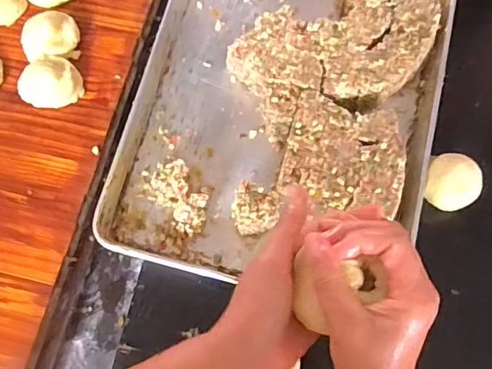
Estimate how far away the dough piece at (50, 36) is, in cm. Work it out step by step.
Endpoints: (20, 36), (80, 36)
True span ≈ 8.6 cm
Span in the image = 80 − 20 = 60 px
Focal length ≈ 490 px
Depth = focal length × true span / span in the image = 490 × 8.6 / 60 = 70.2 cm
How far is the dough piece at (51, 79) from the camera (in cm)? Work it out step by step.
Endpoints: (17, 84), (83, 83)
True span ≈ 9.3 cm
Span in the image = √((83 − 17)² + (84 − 83)²) = 66 px
Depth = focal length × true span / span in the image = 490 × 9.3 / 66 = 69.0 cm
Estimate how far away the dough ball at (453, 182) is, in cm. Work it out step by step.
Endpoints: (425, 182), (483, 182)
True span ≈ 7.7 cm
Span in the image = 483 − 425 = 58 px
Depth = focal length × true span / span in the image = 490 × 7.7 / 58 = 65.1 cm
